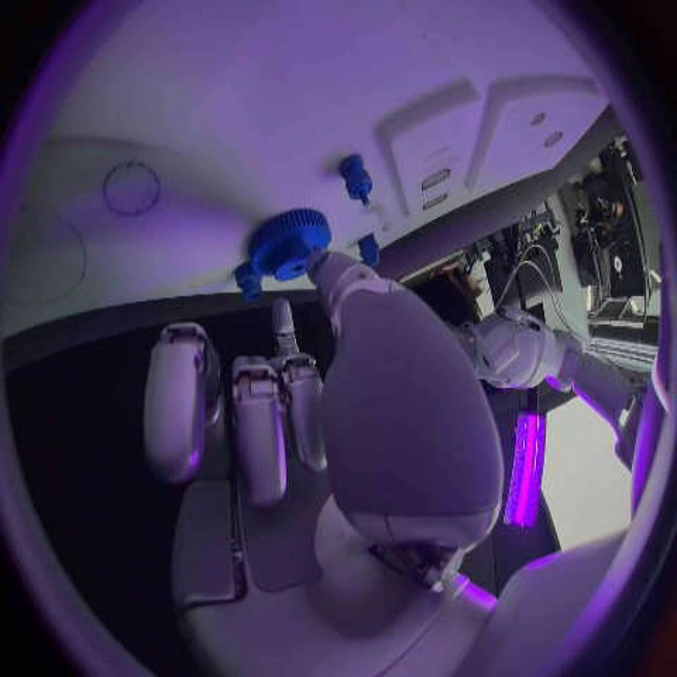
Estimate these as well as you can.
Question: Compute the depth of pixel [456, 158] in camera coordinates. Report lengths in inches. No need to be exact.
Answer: Around 4 in.

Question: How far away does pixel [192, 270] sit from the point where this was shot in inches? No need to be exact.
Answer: Around 4 in.

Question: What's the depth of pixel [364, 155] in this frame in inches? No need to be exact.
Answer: Around 3 in.

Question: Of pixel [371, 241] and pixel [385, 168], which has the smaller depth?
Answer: Pixel [385, 168].

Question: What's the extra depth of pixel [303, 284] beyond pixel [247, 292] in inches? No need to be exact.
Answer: Around 4 in.

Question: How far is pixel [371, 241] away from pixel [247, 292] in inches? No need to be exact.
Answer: Around 5 in.

